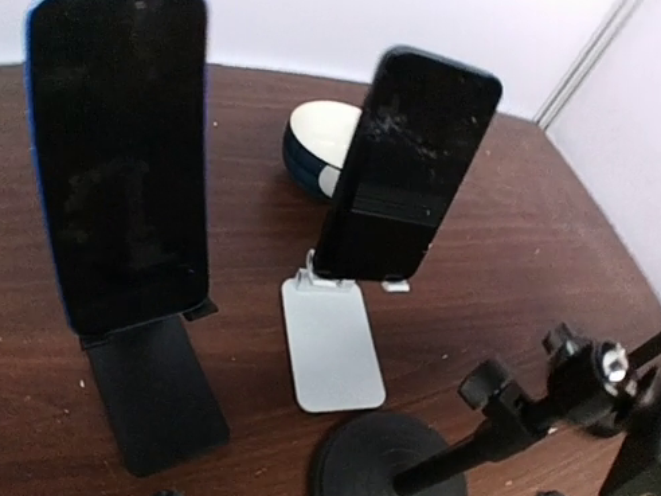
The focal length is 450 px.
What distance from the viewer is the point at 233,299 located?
1.109 ft

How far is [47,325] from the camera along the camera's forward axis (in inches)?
10.73

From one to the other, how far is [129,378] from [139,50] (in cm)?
20.4

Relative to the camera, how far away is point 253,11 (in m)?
0.535

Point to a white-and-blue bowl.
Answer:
(316, 140)

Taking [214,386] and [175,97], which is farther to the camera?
[214,386]

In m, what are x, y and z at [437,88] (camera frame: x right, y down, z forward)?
(0.052, -0.080, 0.211)

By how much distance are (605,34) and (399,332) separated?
71.9 cm

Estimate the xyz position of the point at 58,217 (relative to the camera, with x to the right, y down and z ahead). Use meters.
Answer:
(-0.108, -0.014, 0.158)

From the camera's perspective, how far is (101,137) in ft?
0.510

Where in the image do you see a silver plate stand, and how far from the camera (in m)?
(333, 343), 0.334 m

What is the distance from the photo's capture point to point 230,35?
55.3 cm

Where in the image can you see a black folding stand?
(155, 389)

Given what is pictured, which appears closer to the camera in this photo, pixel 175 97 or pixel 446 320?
pixel 175 97

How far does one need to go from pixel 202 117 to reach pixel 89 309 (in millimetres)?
96

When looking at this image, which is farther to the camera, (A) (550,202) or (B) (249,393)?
(A) (550,202)

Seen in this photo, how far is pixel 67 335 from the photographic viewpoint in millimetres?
274

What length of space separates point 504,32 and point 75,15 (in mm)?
699

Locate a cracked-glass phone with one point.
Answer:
(410, 167)

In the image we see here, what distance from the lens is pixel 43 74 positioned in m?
0.132

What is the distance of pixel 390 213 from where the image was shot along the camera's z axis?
25.6 cm

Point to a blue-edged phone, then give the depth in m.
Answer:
(121, 140), 0.161 m
